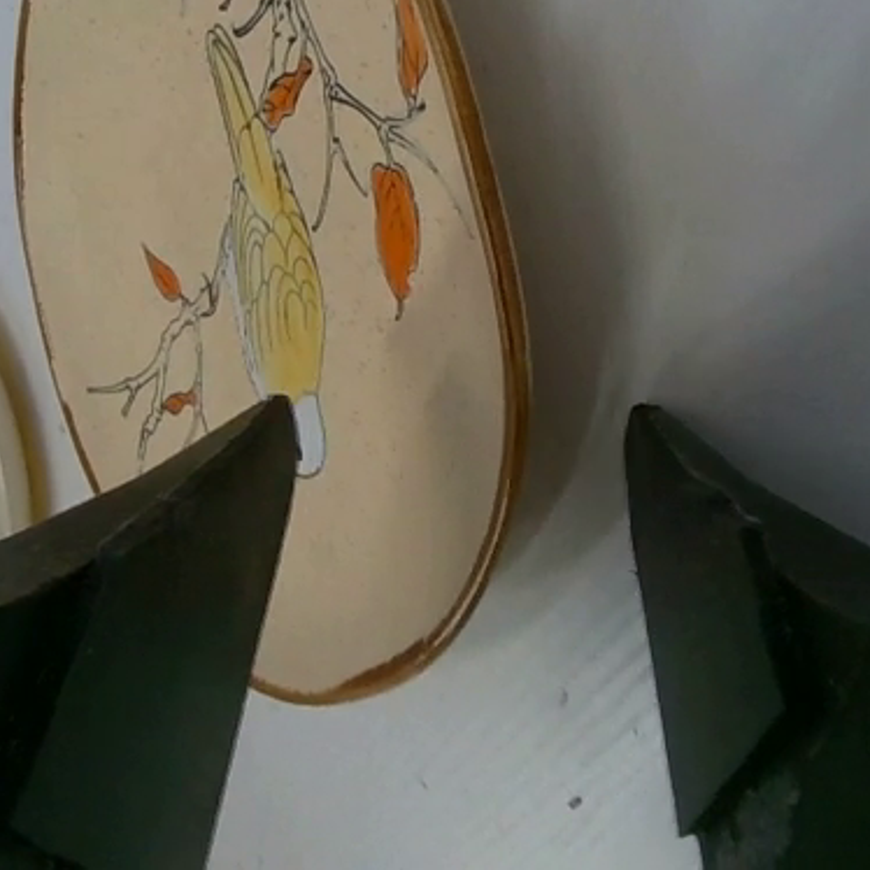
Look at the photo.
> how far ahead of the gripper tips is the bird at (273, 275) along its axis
5.7 centimeters
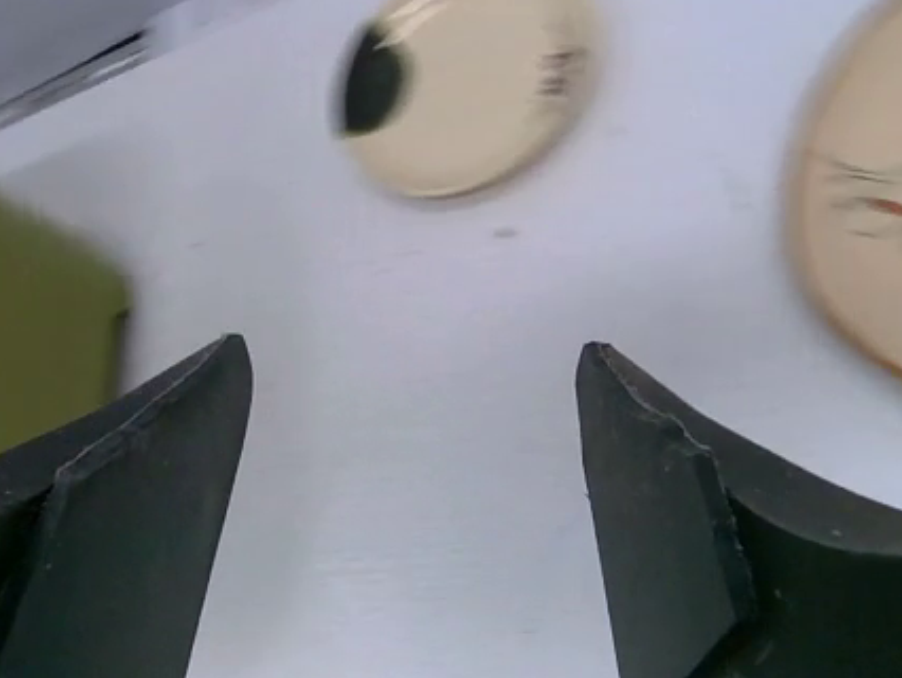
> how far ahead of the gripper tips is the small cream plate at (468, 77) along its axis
29.4 centimeters
